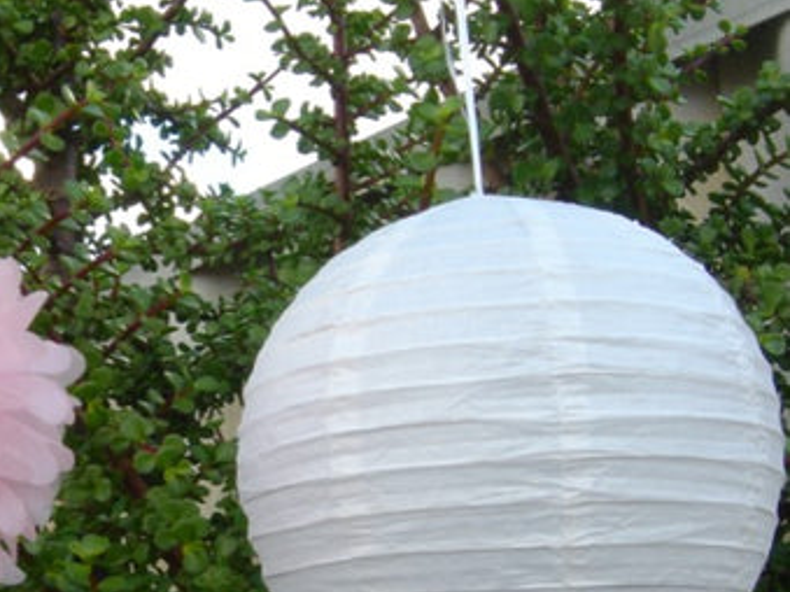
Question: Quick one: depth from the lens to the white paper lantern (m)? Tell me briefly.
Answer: Maybe 1.46m.

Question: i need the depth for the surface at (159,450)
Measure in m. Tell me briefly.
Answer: Roughly 1.99m.

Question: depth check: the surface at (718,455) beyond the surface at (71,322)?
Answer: No

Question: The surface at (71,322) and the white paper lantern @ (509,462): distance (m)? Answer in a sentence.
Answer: My estimate is 0.73m.

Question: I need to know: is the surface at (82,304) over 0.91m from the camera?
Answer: Yes

